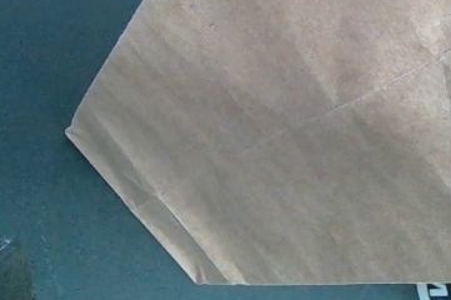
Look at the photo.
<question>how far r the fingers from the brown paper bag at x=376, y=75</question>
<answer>About 5.5 cm.</answer>
